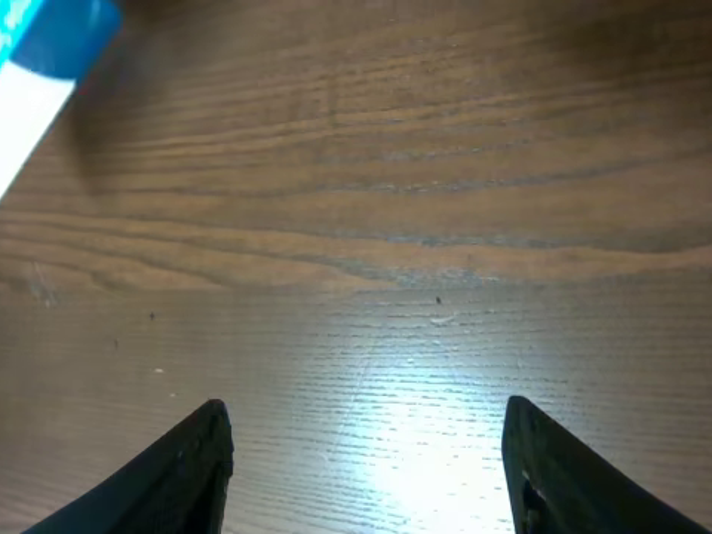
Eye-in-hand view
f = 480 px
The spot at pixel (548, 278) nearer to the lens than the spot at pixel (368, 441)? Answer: Yep
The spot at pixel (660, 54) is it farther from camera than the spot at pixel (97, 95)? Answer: Nope
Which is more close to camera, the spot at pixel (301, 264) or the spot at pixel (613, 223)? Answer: The spot at pixel (613, 223)
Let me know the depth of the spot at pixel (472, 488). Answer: 0.243 m
